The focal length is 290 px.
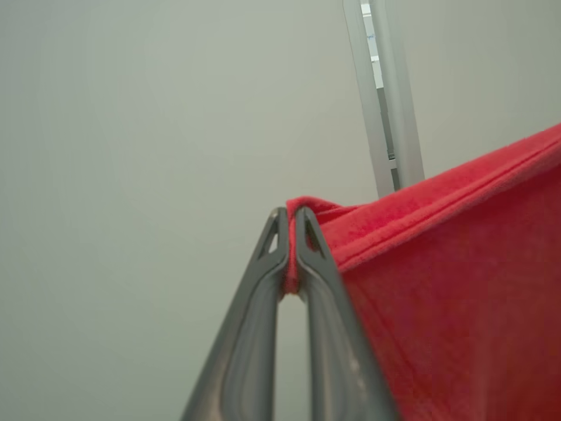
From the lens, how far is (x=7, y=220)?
0.42 m

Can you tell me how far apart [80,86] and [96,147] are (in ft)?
0.30

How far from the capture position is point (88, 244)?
1.408 ft

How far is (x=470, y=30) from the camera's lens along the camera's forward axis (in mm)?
424

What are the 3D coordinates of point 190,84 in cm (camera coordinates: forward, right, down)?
(42.6, -13.7, -19.3)

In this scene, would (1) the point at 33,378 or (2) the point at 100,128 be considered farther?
(1) the point at 33,378

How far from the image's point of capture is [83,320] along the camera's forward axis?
1.469 feet

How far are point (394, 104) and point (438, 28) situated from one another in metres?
0.14

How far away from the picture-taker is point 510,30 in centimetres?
42.2

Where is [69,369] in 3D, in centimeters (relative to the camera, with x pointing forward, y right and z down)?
(46.1, -34.6, 26.2)

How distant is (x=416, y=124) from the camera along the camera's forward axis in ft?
1.44

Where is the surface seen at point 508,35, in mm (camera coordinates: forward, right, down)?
(423, 365, -279)

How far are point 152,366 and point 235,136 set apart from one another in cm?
39.6

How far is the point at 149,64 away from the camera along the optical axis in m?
0.41

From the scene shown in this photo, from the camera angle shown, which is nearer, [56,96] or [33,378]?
[56,96]

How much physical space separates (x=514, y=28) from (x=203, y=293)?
0.65 meters

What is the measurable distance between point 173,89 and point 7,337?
478 millimetres

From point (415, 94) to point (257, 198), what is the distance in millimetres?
297

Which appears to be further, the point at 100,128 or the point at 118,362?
the point at 118,362

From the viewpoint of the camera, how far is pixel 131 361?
464mm

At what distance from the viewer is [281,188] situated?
17.69 inches
